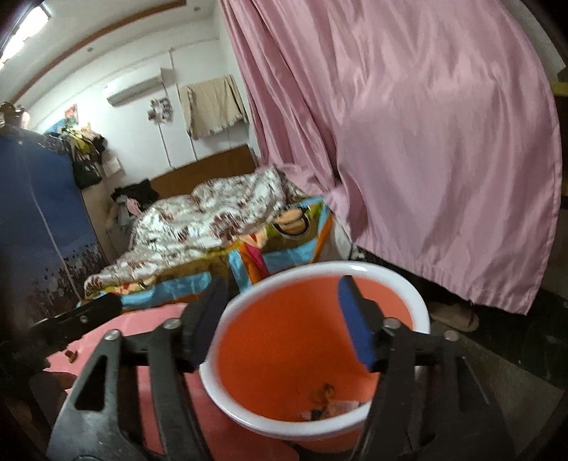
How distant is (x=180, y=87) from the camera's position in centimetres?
221.3

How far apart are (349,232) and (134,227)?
2.022 metres

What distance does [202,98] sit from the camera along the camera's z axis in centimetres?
225.6

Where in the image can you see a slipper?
[454, 316]

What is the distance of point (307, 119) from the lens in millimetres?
1086

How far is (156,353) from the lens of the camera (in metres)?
0.059

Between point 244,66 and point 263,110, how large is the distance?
474mm

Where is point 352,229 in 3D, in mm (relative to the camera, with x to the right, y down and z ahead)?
(212, 10, 608)

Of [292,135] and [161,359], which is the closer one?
[161,359]

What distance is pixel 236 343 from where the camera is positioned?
0.281 meters

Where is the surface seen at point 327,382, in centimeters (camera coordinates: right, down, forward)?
(10.1, 32.9, 36.3)

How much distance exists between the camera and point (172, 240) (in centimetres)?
97.4

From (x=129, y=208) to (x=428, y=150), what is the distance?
248.5 centimetres

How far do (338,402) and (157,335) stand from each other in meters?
0.442

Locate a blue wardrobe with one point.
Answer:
(32,213)

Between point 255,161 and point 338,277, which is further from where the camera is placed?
point 255,161

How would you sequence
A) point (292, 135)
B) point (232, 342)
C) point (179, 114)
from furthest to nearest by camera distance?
point (179, 114), point (292, 135), point (232, 342)

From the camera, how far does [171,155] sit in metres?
2.374

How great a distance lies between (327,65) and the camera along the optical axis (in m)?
0.657
